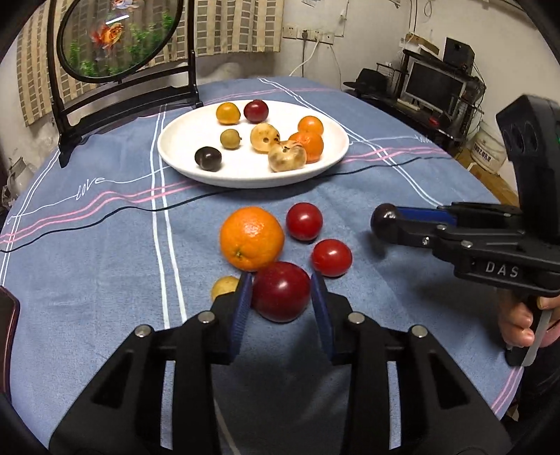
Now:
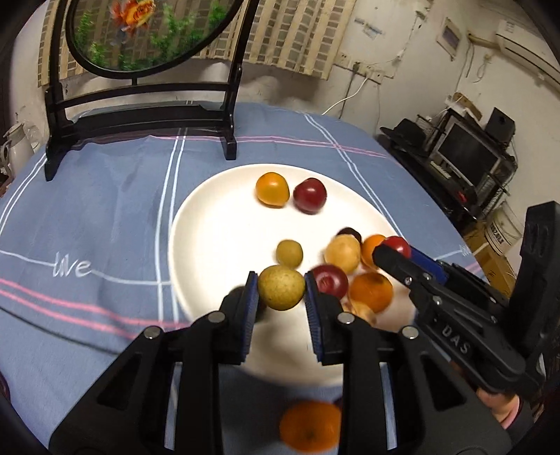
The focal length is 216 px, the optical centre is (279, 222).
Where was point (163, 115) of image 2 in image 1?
[145, 99]
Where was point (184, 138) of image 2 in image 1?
[164, 112]
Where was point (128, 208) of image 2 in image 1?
[130, 150]
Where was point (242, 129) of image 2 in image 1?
[207, 97]
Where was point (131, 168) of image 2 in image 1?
[128, 135]
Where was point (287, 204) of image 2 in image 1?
[240, 120]
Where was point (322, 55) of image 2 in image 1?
[269, 32]
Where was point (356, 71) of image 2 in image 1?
[305, 38]
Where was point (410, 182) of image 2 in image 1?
[359, 103]
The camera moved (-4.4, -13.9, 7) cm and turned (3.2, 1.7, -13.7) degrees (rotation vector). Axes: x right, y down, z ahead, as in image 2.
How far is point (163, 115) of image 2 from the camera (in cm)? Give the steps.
Same point in image 1: (145, 99)
Lens distortion: too large to triangulate
Estimated depth ≈ 29.1 cm
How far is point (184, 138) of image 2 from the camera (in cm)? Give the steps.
Same point in image 1: (164, 112)
Lens distortion: too large to triangulate
Estimated depth ≈ 33.5 cm
